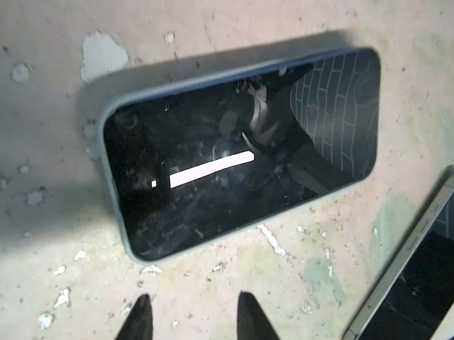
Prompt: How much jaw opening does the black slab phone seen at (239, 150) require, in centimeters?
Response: 7 centimetres

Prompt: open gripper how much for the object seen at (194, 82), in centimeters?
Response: 7 centimetres

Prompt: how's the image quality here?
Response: a bit soft and grainy

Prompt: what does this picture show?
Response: a phone with a dark, reflective screen lying on a worn, speckled surface, with part of another dark-screened device at the right edge.

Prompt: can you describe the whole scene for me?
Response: a phone with a dark, glossy screen and a pale bluish edge lies on a pale, worn surface with chipped and speckled patches. part of another device with a dark screen and light frame pokes in at the lower right. two dark gripper tips show at the bottom.

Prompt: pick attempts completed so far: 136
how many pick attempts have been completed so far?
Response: 136 pick attempts have been completed so far.

